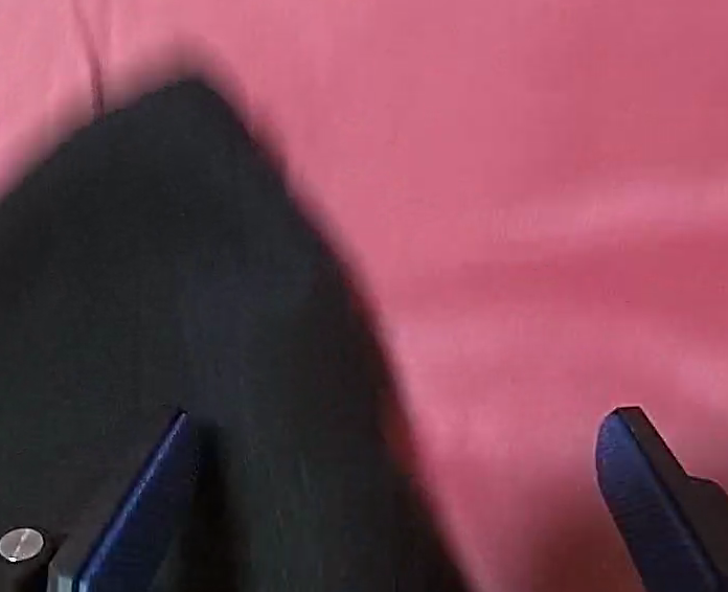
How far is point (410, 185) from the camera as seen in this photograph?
179mm

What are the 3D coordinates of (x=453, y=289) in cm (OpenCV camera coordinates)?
(2.2, -0.2, 15.9)

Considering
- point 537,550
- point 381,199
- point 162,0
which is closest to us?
point 537,550

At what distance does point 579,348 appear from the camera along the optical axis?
0.139 m

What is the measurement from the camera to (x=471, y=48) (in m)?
0.195

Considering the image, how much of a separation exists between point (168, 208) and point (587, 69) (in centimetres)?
13.7

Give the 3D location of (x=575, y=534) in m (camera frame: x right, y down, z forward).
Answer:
(0.044, 0.051, 0.125)

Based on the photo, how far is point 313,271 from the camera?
175 millimetres

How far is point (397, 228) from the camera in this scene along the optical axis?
0.175 metres

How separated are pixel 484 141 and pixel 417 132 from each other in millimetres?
23

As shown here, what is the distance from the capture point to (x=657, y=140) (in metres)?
0.151

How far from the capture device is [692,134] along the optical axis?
0.483 feet

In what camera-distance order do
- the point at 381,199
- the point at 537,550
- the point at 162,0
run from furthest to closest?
the point at 162,0 > the point at 381,199 > the point at 537,550

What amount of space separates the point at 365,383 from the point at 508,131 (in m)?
0.080

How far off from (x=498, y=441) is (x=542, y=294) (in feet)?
0.117

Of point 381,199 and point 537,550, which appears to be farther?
point 381,199

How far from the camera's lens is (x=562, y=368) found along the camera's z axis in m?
0.139

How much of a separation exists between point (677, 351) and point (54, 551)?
12.4cm

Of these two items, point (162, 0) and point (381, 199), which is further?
point (162, 0)

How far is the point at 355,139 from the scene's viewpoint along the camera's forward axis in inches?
7.80

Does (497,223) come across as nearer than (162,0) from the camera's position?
Yes

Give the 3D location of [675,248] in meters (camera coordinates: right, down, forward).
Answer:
(0.072, -0.010, 0.137)
